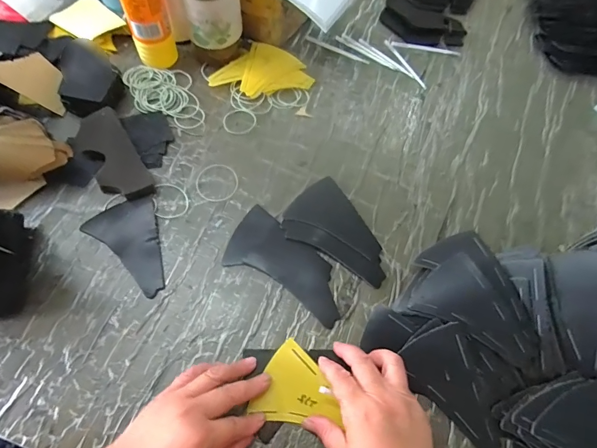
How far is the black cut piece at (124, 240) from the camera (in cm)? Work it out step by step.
Opposite edges: (94, 216), (164, 287)
True span ≈ 11.6 cm
Span in pixels = sqrt((164 - 94)^2 + (287 - 216)^2) = 100 px
Focal length ≈ 370 px
Distance = focal length * true span / span in pixels = 370 * 11.6 / 100 = 42.9 cm
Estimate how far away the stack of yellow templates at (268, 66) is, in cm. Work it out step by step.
Opposite edges: (208, 79), (314, 81)
True span ≈ 15.9 cm
Span in pixels = sqrt((314 - 208)^2 + (81 - 79)^2) = 106 px
Distance = focal length * true span / span in pixels = 370 * 15.9 / 106 = 55.5 cm
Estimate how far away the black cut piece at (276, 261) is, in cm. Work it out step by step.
Opposite edges: (227, 245), (339, 314)
True span ≈ 15.5 cm
Span in pixels = sqrt((339 - 227)^2 + (314 - 245)^2) = 132 px
Distance = focal length * true span / span in pixels = 370 * 15.5 / 132 = 43.4 cm
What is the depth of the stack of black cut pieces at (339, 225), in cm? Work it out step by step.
Opposite edges: (283, 217), (385, 274)
True span ≈ 14.4 cm
Span in pixels = sqrt((385 - 283)^2 + (274 - 217)^2) = 117 px
Distance = focal length * true span / span in pixels = 370 * 14.4 / 117 = 45.5 cm
